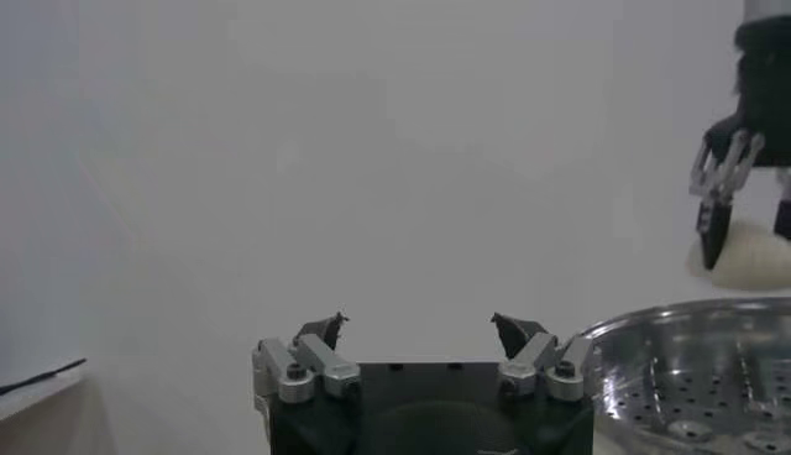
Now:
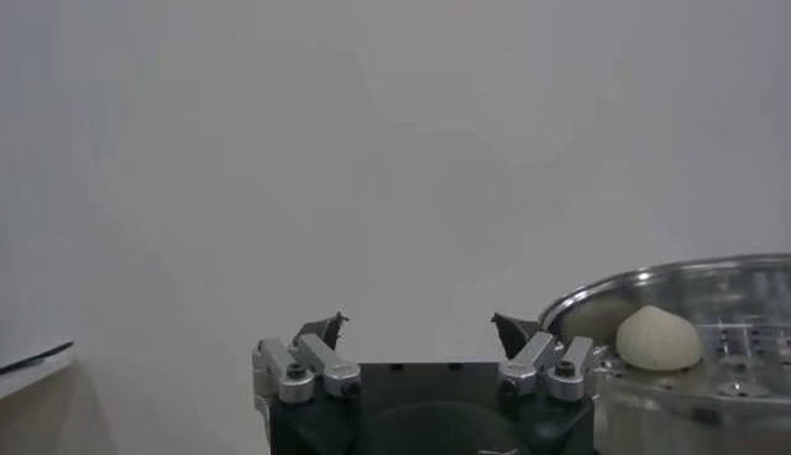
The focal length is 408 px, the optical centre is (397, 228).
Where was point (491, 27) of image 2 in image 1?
[507, 59]
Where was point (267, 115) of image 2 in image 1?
[285, 140]
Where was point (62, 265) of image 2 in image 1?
[78, 282]
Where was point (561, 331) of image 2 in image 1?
hidden
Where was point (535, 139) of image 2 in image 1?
[550, 169]
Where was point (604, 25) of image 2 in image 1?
[620, 59]
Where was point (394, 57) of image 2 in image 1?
[412, 86]
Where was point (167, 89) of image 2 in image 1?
[188, 113]
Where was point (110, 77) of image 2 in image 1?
[134, 100]
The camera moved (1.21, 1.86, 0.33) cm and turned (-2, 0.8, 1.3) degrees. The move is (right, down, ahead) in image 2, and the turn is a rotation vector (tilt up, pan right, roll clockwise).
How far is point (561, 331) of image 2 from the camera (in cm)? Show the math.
Same point in image 1: hidden, so can't triangulate
Depth ≈ 41.6 cm
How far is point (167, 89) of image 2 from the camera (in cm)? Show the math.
Same point in image 1: (188, 113)
Lens distortion: small
With the camera's turn undone = (188, 113) rotated by (2, -0.8, -1.3) degrees = (176, 102)
Parallax in y = 102 − 89 = 13 px
Pixels from centre = 102 − 228 = -126 px
Depth = (focal length × move down − pixels from centre × move ahead) / parallax = (408 × 1.86 − (-126) × 0.33) / 13 = (758.88 − (-41.58)) / 13 = 800.46 / 13 = 61.6 cm
